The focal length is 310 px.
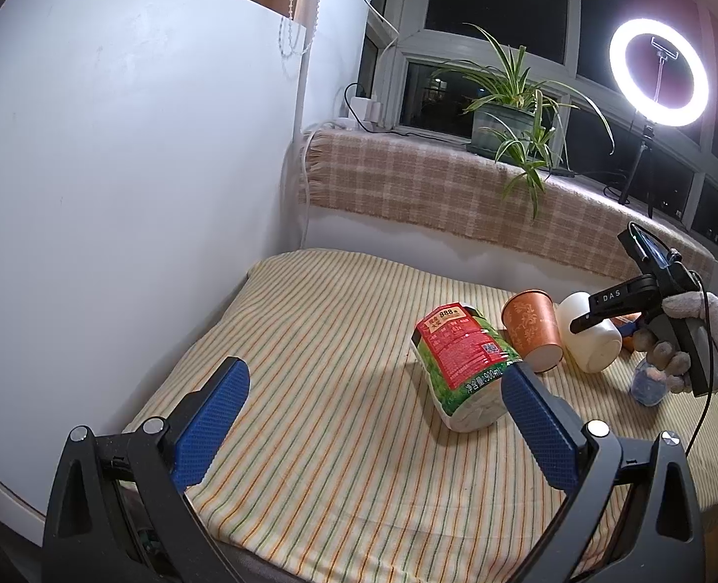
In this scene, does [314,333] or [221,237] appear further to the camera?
[221,237]

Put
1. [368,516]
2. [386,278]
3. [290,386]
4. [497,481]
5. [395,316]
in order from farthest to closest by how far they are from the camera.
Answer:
[386,278] > [395,316] > [290,386] > [497,481] > [368,516]

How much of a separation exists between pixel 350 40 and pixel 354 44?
1.24 inches

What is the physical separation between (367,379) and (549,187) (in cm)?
41.2

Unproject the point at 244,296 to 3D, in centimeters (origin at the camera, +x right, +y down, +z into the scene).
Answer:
(-15.2, 0.8, 38.6)

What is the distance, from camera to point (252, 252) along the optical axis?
1.559 feet

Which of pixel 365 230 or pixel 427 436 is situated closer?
pixel 427 436

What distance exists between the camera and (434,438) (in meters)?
0.238

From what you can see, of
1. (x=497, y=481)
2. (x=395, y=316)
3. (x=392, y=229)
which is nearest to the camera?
(x=497, y=481)

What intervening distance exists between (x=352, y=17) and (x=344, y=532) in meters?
0.846

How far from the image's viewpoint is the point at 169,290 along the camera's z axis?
1.018 feet

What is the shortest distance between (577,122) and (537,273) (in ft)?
3.155

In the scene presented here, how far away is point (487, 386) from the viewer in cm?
20.3

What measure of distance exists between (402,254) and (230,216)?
30.0 centimetres

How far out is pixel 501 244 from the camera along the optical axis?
0.480m

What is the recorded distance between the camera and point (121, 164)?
7.67 inches

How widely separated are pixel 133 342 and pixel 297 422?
0.663 ft

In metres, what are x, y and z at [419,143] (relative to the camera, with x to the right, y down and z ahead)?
(0.100, -0.247, 0.461)

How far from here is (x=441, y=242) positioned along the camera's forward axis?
511 mm

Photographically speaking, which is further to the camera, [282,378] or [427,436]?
[282,378]

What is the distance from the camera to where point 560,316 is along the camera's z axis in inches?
13.96

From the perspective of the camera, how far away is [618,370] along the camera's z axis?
0.313 m

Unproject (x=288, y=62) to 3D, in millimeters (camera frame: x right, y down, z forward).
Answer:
(-118, -360, 376)
